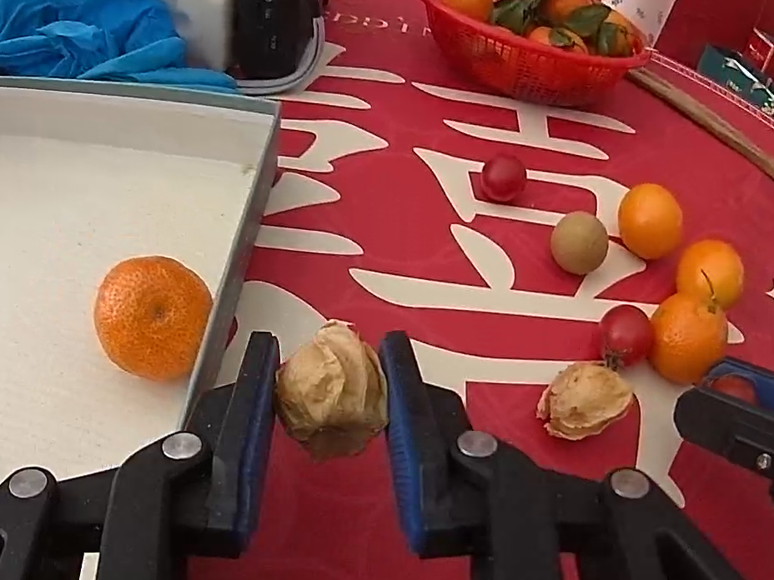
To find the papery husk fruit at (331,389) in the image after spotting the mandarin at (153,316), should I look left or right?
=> right
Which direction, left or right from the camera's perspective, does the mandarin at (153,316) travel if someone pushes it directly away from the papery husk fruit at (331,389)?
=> left
